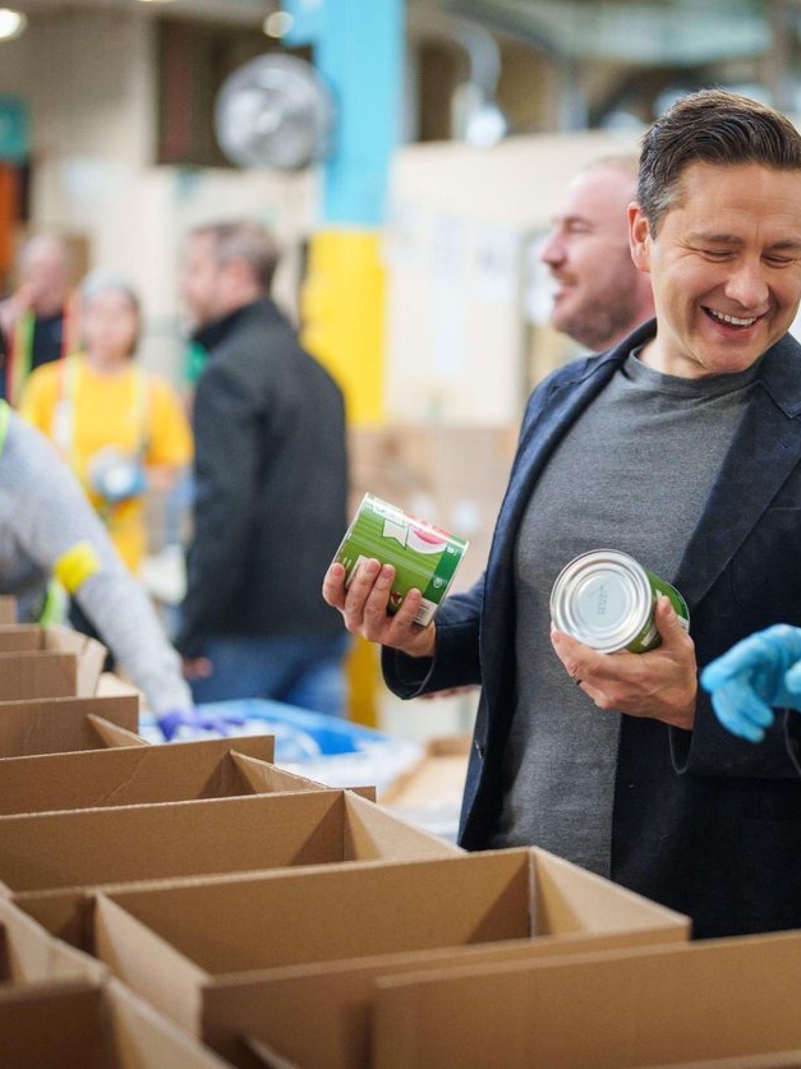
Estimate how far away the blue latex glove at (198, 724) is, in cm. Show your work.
Edge pixels: (158, 729), (239, 724)
True size ≈ 12.6 cm
Size in pixels = √((239 - 158)² + (729 - 724)²) = 81 px
Focal length ≈ 1640 px
Depth = focal length × true size / size in pixels = 1640 × 12.6 / 81 = 255.1 cm
